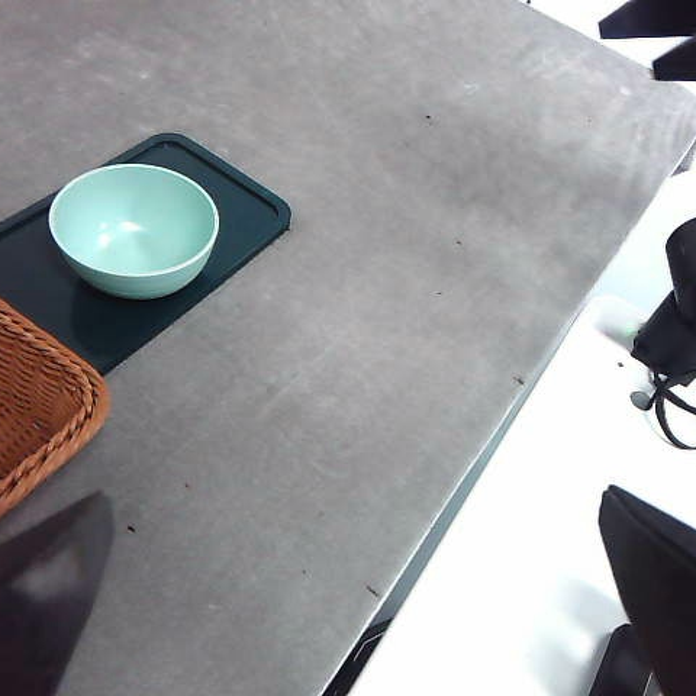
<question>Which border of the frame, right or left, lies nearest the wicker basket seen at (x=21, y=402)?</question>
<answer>Left.</answer>
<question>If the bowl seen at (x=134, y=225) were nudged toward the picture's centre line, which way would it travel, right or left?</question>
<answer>Right.</answer>
